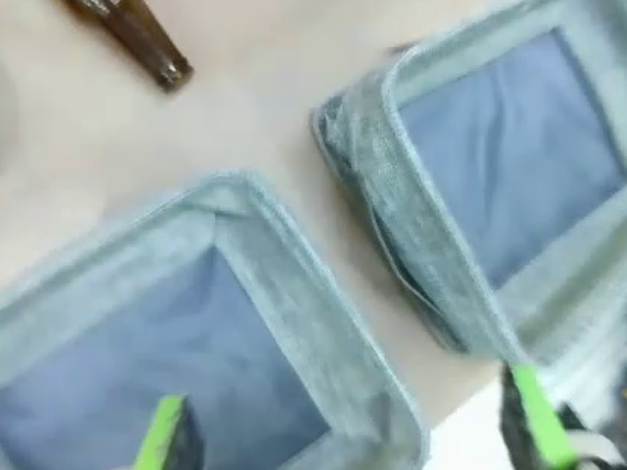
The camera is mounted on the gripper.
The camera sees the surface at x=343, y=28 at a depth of 16.3 in.
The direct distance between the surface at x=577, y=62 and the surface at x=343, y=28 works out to 8.8 in.
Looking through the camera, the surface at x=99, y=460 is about 13.4 in away.
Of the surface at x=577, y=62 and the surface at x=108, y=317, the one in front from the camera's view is the surface at x=108, y=317.
